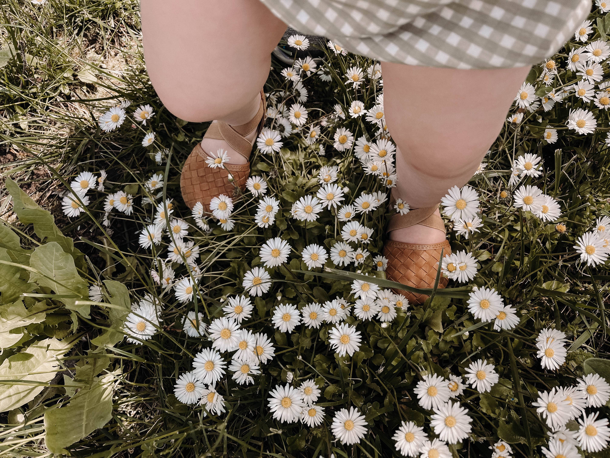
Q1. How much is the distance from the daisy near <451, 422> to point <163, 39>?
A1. 28.0 cm

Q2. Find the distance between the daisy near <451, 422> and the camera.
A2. 29.9 cm

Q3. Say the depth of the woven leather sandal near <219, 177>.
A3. 41.7 cm

